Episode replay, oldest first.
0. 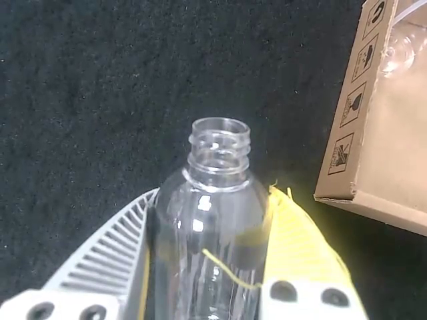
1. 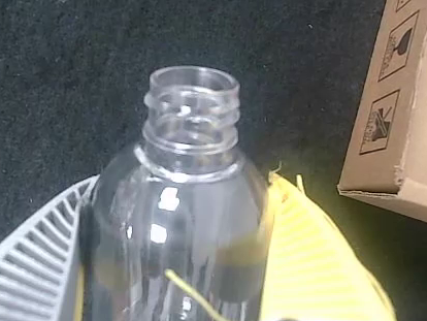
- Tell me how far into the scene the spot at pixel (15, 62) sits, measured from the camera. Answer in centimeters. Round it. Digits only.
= 19
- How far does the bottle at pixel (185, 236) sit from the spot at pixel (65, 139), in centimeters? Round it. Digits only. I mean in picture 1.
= 11
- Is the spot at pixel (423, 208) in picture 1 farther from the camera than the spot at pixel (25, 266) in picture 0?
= Nope.
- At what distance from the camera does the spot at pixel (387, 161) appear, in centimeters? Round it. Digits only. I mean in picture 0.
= 20
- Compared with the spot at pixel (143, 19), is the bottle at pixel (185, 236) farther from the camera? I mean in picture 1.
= Nope.
